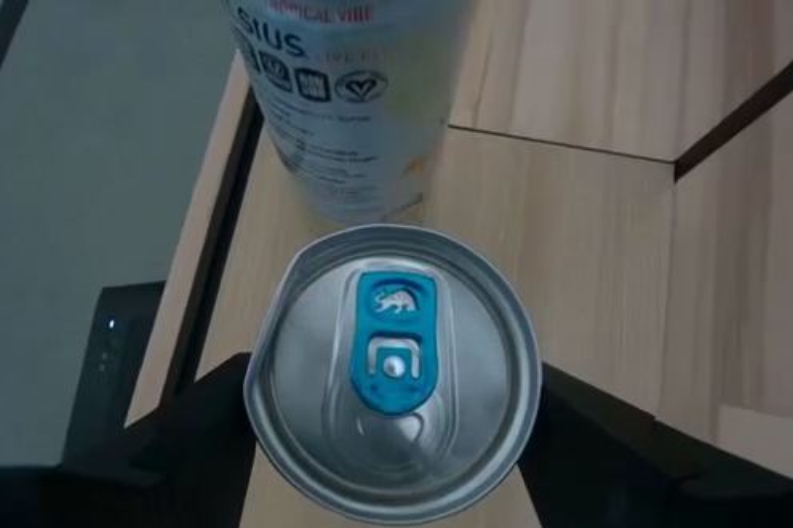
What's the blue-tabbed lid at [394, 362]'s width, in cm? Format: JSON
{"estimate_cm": 1.4}
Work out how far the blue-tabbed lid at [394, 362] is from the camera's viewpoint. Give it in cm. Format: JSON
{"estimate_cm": 8.3}
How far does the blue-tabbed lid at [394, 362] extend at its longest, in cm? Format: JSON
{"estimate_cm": 2.4}
